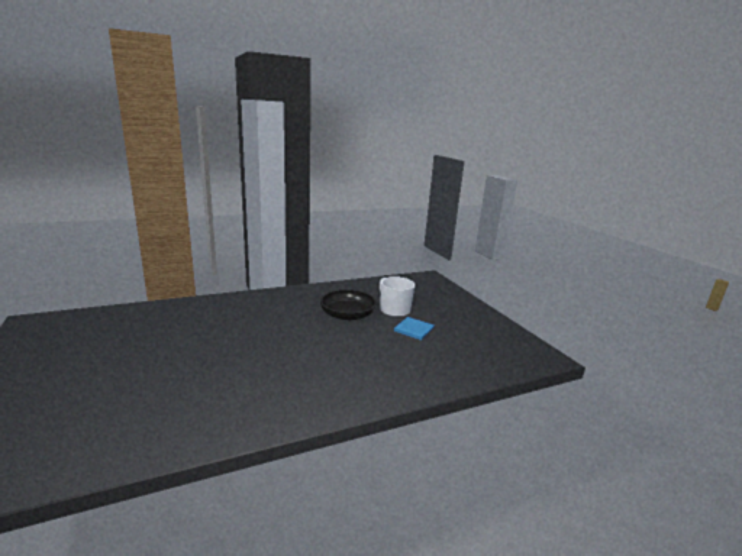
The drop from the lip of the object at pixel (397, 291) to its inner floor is 67 millimeters.
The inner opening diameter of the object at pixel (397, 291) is 77 millimeters.
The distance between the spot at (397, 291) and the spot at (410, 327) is 96 millimeters.
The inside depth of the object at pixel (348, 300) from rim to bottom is 24 millimeters.
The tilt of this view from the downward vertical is 68 degrees.
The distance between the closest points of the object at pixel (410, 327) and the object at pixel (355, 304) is 73 millimeters.
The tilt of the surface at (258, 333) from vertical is 90 degrees.
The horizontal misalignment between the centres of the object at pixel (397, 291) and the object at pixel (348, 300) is 121 millimeters.
